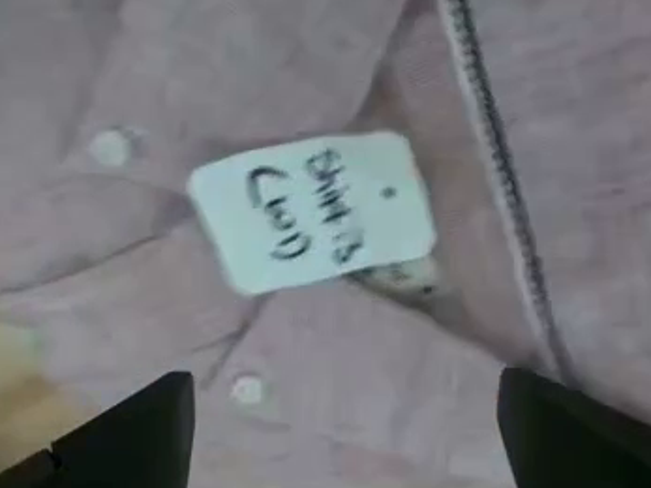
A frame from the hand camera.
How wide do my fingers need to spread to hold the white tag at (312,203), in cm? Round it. I'd put it at 3 centimetres.
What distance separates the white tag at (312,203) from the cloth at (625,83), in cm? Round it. Looks like 6 centimetres.
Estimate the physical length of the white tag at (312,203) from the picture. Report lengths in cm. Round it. I'd put the white tag at (312,203) at 5 centimetres.
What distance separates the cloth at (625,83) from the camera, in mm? 115 millimetres from the camera.
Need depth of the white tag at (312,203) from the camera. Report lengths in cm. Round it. Maybe 13 centimetres.
